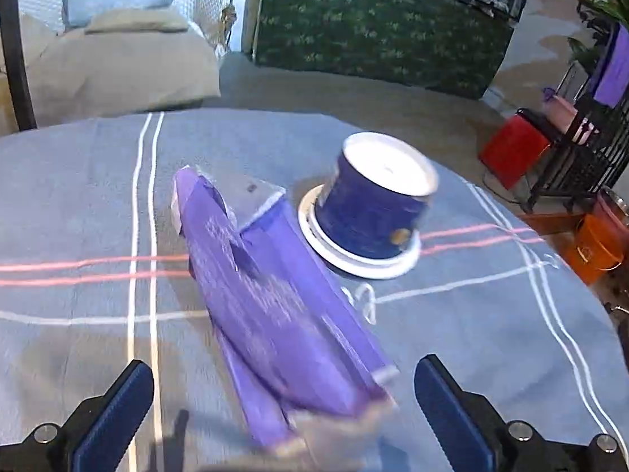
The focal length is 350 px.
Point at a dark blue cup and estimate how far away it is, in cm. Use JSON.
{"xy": [377, 197], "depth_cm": 18.9}
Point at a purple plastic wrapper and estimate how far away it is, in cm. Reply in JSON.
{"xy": [307, 370], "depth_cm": 13.0}
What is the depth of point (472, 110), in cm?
201.6
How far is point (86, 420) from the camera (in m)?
0.070
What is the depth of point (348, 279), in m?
0.227
